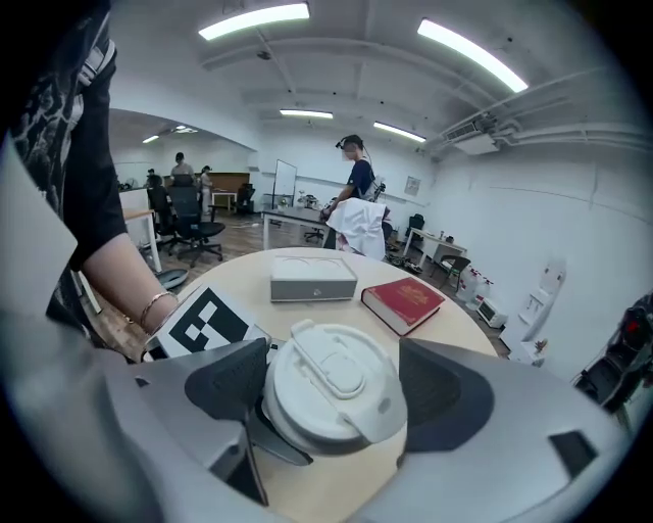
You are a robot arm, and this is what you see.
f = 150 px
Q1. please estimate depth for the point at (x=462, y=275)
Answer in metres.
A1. 2.300 m

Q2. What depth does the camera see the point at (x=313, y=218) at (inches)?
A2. 67.4 in

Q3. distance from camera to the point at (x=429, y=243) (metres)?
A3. 3.935 m

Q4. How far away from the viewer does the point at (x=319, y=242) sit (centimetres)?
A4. 350.7 cm

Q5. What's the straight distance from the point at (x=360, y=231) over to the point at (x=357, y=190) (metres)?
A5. 0.534 m

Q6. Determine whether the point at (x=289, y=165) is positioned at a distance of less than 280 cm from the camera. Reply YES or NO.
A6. NO

